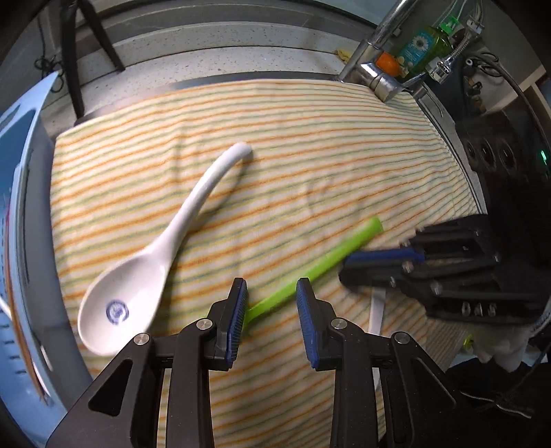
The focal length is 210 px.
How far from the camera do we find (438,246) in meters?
0.12

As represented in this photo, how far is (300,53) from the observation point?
29.2 centimetres

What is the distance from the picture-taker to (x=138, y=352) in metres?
0.06

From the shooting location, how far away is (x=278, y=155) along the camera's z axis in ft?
0.53

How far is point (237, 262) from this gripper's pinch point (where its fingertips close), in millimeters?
25

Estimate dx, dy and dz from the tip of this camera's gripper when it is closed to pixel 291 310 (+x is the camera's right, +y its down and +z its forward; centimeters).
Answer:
(1.3, 1.8, 0.1)

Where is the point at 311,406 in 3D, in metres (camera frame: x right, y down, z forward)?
(0.029, 0.127, 0.111)

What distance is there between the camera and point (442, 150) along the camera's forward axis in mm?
254

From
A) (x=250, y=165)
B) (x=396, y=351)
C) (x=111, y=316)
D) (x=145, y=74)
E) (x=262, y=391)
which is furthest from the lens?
(x=145, y=74)

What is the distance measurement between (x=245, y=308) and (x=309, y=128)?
6.30 inches

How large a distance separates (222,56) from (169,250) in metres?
0.30

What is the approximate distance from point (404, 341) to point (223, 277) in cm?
10.5

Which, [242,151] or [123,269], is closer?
[123,269]

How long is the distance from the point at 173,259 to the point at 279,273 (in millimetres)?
68

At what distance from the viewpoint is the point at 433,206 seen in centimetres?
19.9

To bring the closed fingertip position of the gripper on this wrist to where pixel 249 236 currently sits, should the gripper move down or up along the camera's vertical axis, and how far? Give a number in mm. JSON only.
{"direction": "up", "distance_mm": 30}

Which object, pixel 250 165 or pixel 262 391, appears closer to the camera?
pixel 262 391

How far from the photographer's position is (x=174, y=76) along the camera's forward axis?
206 mm

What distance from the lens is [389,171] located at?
191mm

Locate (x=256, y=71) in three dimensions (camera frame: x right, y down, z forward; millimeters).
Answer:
(-21, -226, 241)

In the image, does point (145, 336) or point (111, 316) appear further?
point (111, 316)

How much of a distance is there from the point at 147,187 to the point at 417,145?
318 millimetres

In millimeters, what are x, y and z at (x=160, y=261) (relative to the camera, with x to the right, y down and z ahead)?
(-66, 19, 113)

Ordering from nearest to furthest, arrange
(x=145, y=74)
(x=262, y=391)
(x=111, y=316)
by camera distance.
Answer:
(x=111, y=316) → (x=262, y=391) → (x=145, y=74)

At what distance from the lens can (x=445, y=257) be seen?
11.4cm

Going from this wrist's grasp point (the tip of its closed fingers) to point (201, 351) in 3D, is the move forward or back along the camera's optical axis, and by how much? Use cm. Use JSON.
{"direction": "back", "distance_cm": 6.5}

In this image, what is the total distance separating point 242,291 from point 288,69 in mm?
323
